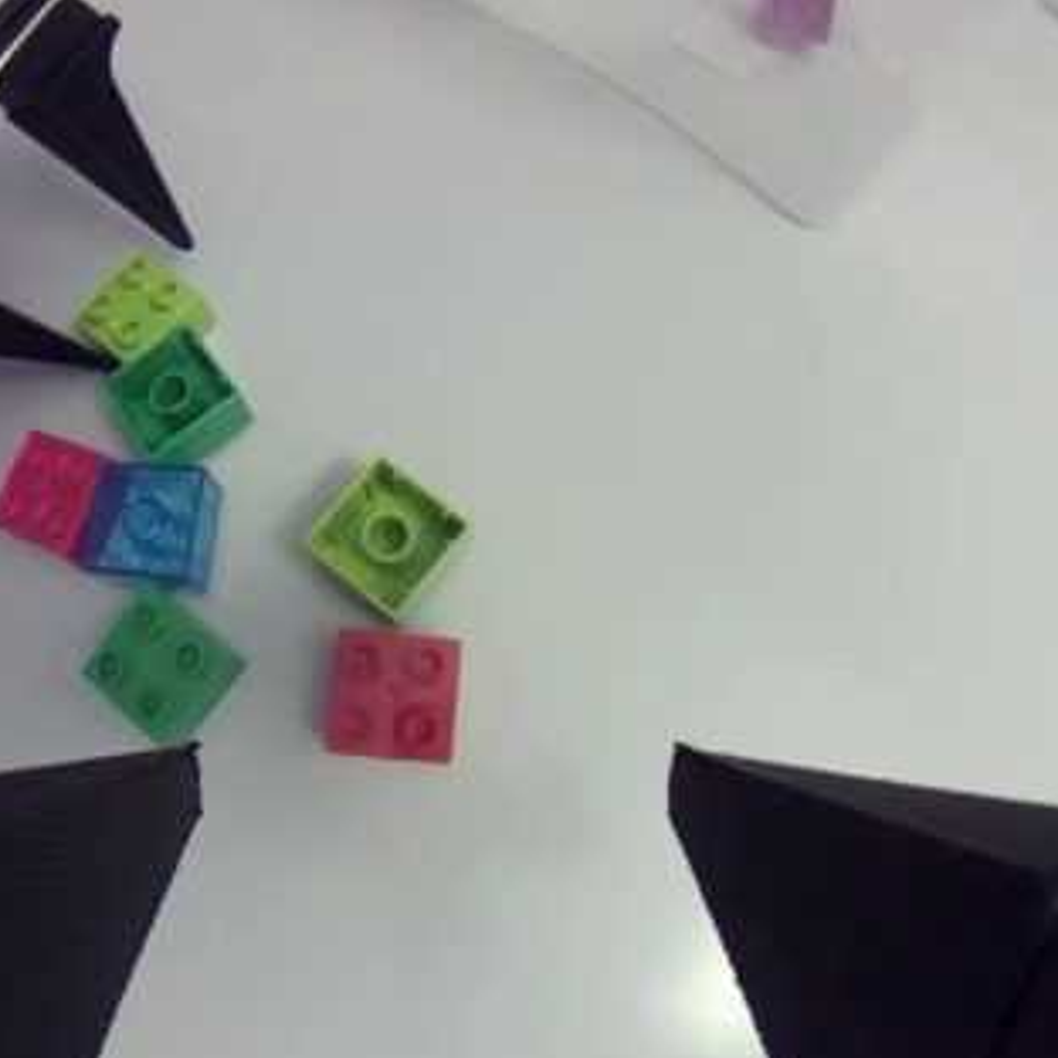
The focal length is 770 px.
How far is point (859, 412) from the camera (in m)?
0.229
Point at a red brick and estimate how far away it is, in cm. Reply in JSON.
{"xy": [398, 690], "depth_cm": 18.9}
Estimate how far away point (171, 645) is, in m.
0.193
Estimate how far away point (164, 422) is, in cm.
21.5
